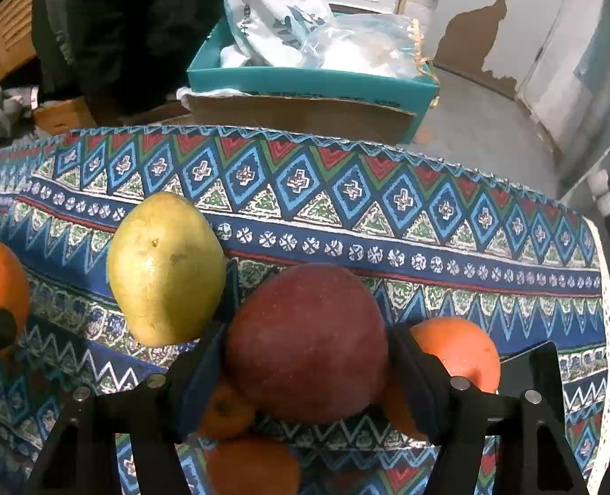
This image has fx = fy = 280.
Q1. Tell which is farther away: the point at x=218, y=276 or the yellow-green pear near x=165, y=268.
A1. The point at x=218, y=276 is the farther one.

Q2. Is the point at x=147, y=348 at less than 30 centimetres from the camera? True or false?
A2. true

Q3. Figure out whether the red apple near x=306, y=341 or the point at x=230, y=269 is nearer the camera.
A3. Pretty sure it's the red apple near x=306, y=341.

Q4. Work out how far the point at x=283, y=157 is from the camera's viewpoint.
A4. Depth: 18.4 centimetres.

